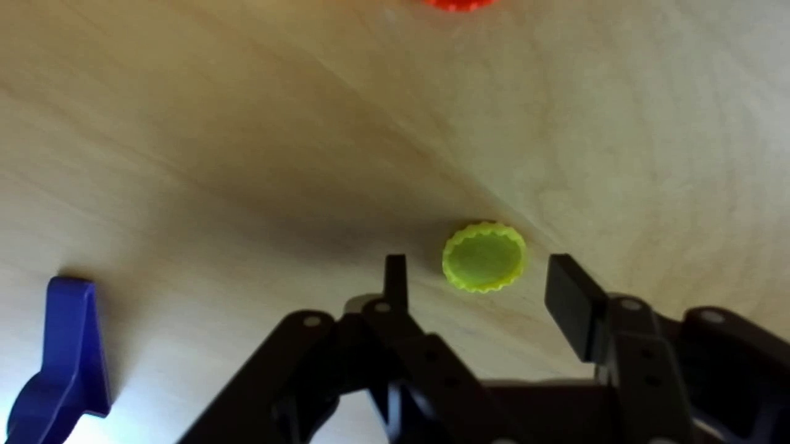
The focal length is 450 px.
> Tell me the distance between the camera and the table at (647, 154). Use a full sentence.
The depth of the table is 14.8 cm.
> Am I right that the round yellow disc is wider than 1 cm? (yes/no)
Yes
